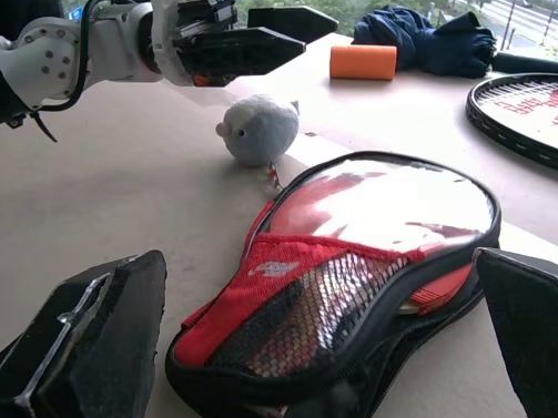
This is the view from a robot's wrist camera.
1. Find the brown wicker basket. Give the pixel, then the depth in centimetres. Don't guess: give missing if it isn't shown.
missing
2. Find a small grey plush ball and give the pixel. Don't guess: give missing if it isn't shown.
260,130
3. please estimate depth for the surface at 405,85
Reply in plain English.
The scene depth at the surface at 405,85 is 60.0 cm.
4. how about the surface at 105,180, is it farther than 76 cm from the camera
no
